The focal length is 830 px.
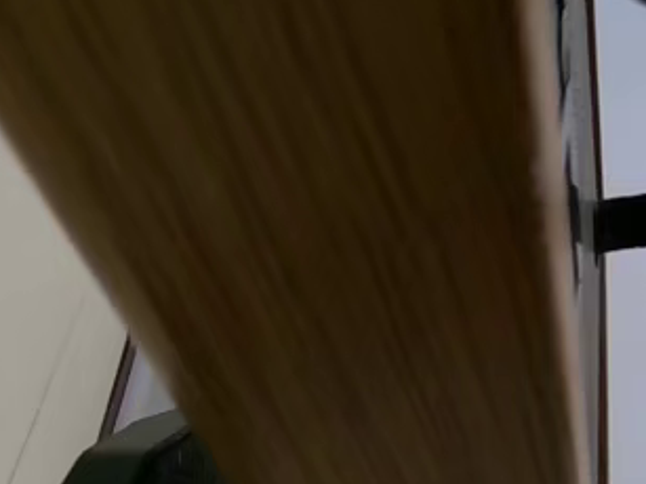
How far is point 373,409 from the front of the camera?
6.5 centimetres

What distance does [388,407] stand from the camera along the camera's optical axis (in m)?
0.07

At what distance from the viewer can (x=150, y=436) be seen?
8.4cm

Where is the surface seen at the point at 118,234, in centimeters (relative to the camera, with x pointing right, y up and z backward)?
(-1.4, 0.0, -6.2)

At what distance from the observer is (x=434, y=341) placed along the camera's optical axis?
6.1 centimetres

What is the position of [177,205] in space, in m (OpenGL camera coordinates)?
(-0.010, 0.002, -0.060)

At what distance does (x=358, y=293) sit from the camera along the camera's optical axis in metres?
0.06

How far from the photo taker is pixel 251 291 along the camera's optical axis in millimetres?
62

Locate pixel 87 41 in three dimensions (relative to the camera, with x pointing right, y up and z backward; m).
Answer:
(-0.014, 0.012, -0.055)

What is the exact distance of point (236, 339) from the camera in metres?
0.06

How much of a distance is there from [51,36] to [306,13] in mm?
17

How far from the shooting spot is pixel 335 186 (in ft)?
0.18

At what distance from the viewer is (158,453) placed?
7.9 centimetres
